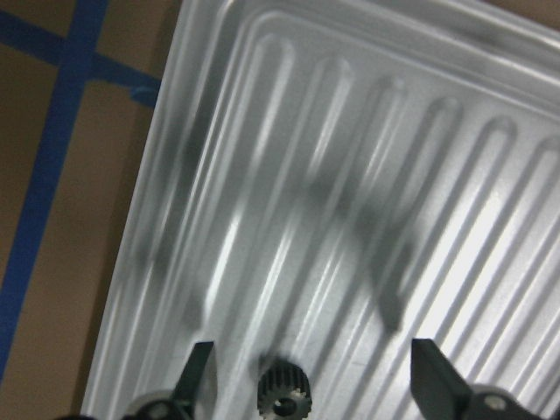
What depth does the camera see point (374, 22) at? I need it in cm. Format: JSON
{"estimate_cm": 13.0}
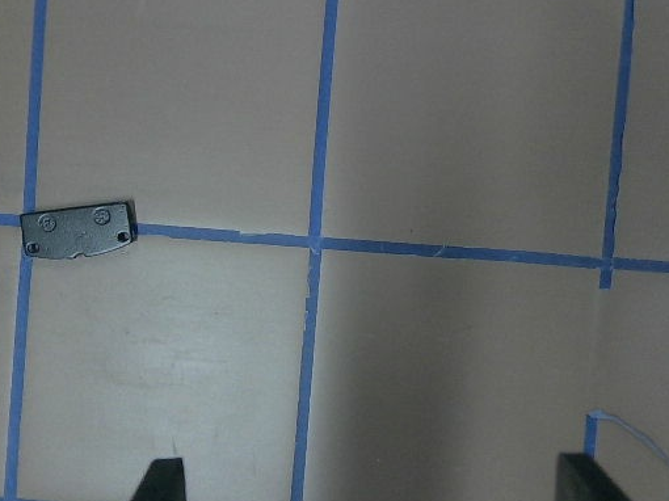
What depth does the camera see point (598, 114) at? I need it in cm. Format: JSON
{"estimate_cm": 50.7}
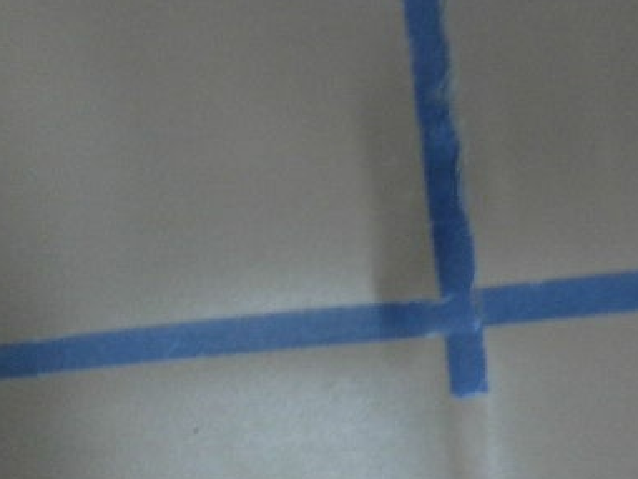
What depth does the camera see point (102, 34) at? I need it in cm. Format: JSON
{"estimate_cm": 19.9}
